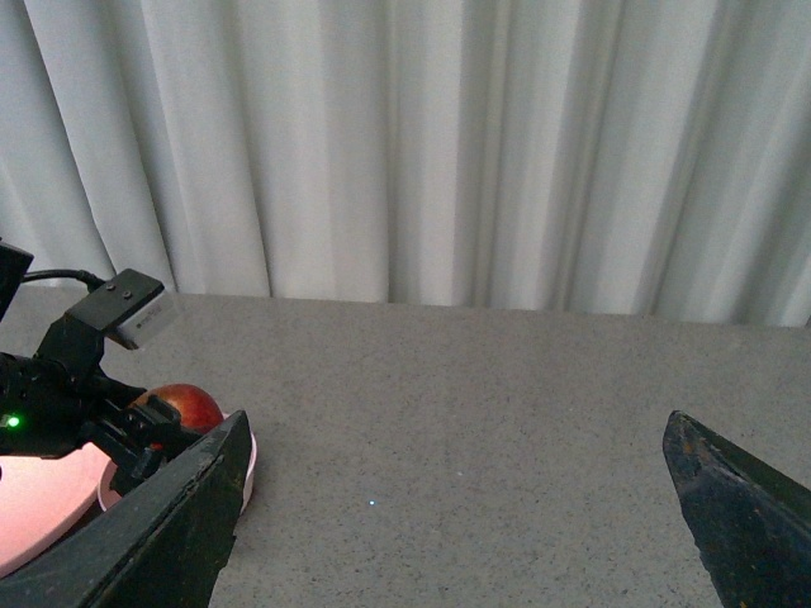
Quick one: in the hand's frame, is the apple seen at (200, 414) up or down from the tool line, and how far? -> 19.1 cm down
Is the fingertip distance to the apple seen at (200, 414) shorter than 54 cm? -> yes
